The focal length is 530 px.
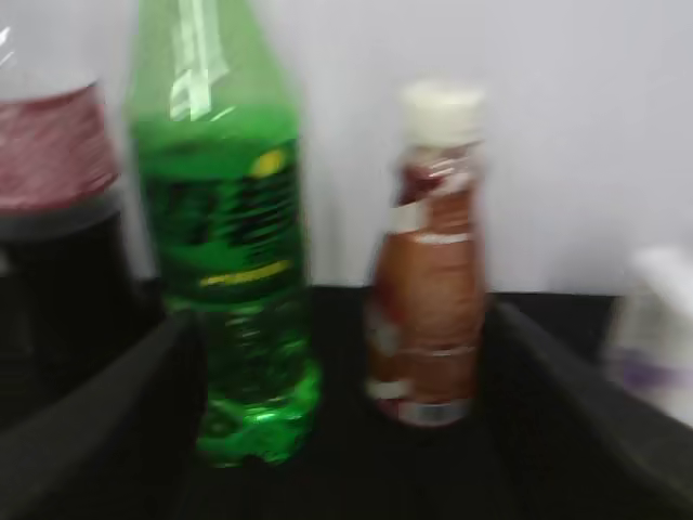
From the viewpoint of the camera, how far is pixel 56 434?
69 millimetres

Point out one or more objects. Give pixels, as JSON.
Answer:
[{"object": "sprite", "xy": [222, 260]}]
